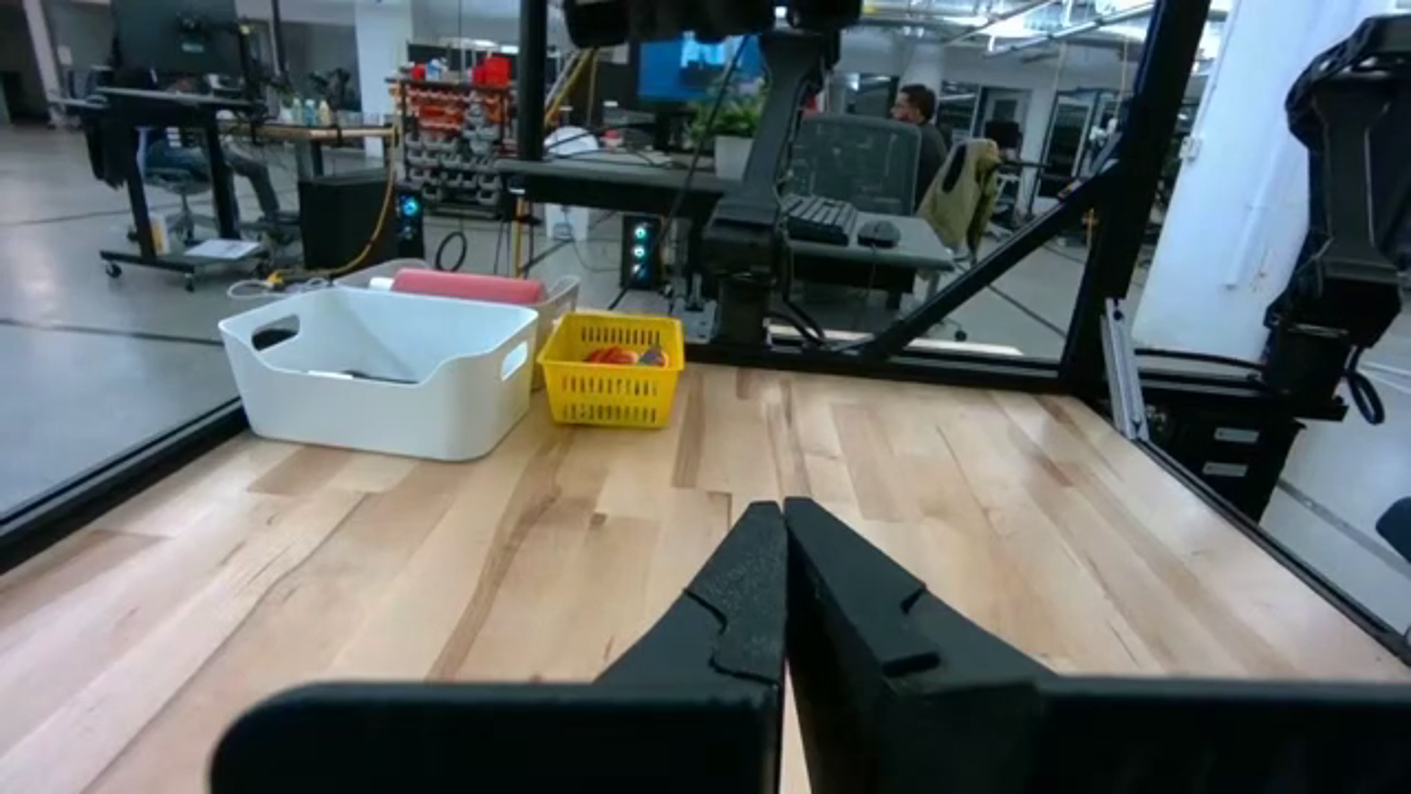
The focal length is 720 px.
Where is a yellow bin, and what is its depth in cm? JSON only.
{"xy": [611, 398], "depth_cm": 56.8}
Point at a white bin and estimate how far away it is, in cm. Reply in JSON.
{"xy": [378, 398], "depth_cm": 48.3}
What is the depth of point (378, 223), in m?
3.62
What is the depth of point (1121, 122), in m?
0.68
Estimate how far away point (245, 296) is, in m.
3.52
